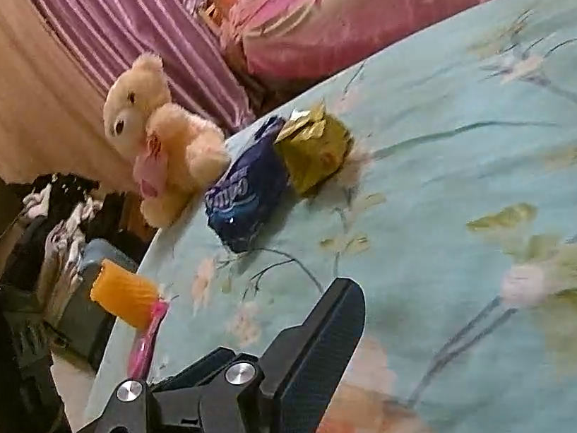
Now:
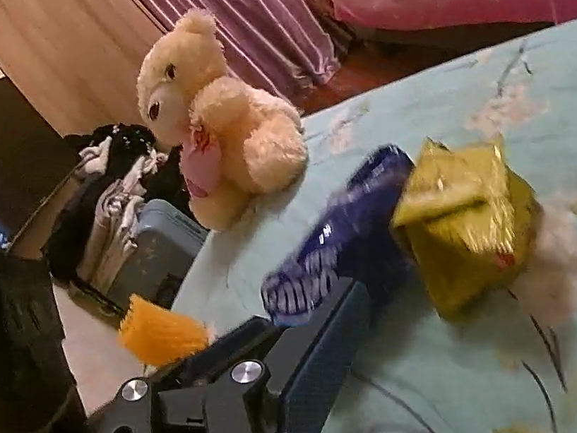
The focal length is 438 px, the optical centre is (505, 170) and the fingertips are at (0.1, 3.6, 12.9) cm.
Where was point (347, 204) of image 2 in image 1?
[252, 146]
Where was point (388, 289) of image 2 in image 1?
[276, 196]
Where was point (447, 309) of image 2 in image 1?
[303, 191]
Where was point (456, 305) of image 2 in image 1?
[307, 188]
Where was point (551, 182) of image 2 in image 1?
[360, 126]
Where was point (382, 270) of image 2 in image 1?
[271, 183]
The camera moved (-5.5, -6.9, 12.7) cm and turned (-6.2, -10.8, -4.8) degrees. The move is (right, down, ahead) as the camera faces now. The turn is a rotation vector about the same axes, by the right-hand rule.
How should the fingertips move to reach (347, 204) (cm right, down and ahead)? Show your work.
Same point in image 1: (252, 146)
Lens distortion: too large to triangulate
Depth by eye ≈ 15.8 cm
Right of the camera ≈ -6.0 cm
Down from the camera ≈ 1.3 cm
From the fingertips = (right, down, depth) − fingertips = (-6.0, 1.3, 15.8) − (0.1, 3.6, 12.9) = (-6.1, -2.3, 2.9) cm
Between the fingers? no
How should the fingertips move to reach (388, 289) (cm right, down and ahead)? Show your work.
Same point in image 1: (276, 196)
Lens distortion: noticeable, but triangulation still works here
Corrected for the turn = (276, 196) rotated by (6.2, 10.8, 4.8) degrees = (373, 134)
Shift in y = 134 − 289 = -155 px
Pixels from centre = 134 − 170 = -36 px
Depth = (focal length × move down − pixels from centre × move ahead) ÷ shift = (438 × (-6.9) − (-36) × 12.7) ÷ (-155) = (-3022.2 − (-457.2)) ÷ (-155) = -2565 ÷ (-155) = 16.5 cm
Right of the camera ≈ -4.7 cm
Down from the camera ≈ 4.7 cm
From the fingertips = (right, down, depth) − fingertips = (-4.7, 4.7, 16.5) − (0.1, 3.6, 12.9) = (-4.8, 1.1, 3.6) cm
Between the fingers? no
